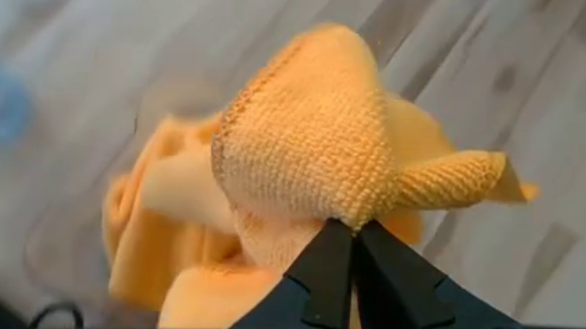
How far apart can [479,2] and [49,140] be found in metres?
0.45

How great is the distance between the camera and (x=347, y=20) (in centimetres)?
45.1

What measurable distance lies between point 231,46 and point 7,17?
0.20m

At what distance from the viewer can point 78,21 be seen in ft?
1.37

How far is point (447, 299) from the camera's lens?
6.5cm

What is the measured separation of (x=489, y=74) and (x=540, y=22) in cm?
9.3

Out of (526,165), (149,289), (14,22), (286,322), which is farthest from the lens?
(526,165)

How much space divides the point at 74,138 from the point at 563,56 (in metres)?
0.50

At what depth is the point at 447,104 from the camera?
44.7 cm

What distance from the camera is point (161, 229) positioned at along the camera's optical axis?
0.32 meters

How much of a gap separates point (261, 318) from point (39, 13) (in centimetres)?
44.7

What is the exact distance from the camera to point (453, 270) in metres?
0.41

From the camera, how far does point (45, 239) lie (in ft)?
1.24

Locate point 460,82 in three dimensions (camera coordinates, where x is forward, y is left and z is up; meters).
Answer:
(0.453, -0.172, 0.084)

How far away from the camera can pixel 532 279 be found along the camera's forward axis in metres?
0.42

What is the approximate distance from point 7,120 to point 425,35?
1.279 feet

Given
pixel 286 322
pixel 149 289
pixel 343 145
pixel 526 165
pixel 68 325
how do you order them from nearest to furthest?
1. pixel 286 322
2. pixel 343 145
3. pixel 149 289
4. pixel 68 325
5. pixel 526 165

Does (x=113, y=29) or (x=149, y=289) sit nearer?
(x=149, y=289)

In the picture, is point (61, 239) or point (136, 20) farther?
point (136, 20)

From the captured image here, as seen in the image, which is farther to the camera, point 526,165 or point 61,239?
point 526,165

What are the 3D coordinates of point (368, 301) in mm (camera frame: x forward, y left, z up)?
(84, -14, -26)

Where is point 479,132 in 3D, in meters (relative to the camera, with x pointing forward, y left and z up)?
(0.445, -0.189, 0.032)

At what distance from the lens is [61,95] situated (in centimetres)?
40.3
